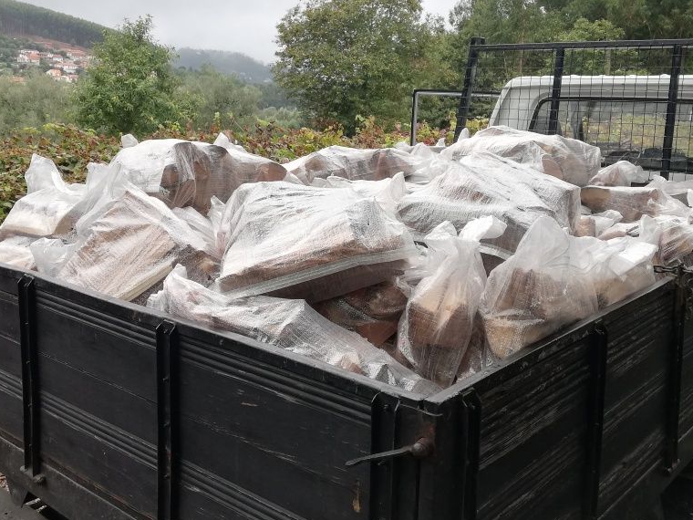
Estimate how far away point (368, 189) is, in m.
2.574
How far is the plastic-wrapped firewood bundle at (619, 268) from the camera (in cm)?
191.6
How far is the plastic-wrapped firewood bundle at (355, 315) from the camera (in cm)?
186.3
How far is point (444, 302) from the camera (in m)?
1.685
